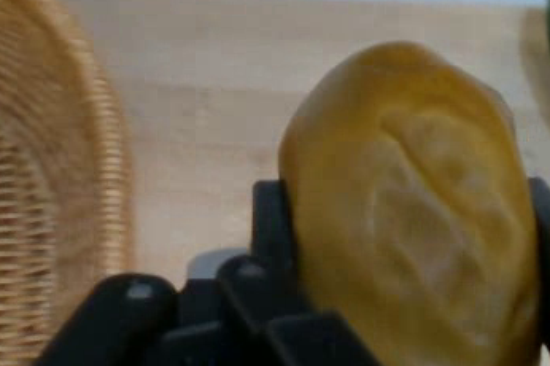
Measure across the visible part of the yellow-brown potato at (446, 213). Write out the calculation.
Physical size ≈ 3.9 cm
Opposite edges: (296, 244), (530, 196)
Size in the image = √((530 − 296)² + (244 − 196)²) = 239 px
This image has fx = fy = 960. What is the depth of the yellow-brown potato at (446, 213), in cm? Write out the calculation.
Depth = focal length × physical size / size in the image = 960 × 3.9 / 239 = 15.7 cm
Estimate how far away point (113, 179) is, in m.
0.307
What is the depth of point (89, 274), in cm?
35.4
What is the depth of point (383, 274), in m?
0.151
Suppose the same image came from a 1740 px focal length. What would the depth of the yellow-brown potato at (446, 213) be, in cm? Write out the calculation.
Depth = focal length × physical size / size in the image = 1740 × 3.9 / 239 = 28.4 cm
